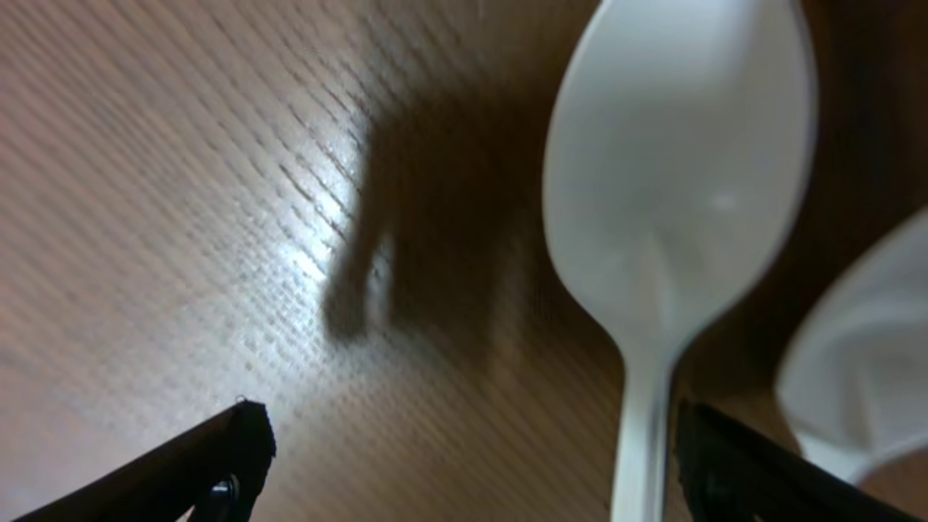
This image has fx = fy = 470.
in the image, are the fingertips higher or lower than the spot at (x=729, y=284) lower
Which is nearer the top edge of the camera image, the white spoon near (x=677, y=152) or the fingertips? the white spoon near (x=677, y=152)
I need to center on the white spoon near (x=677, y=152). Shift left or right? right
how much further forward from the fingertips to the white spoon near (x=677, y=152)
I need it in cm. 0.8 centimeters
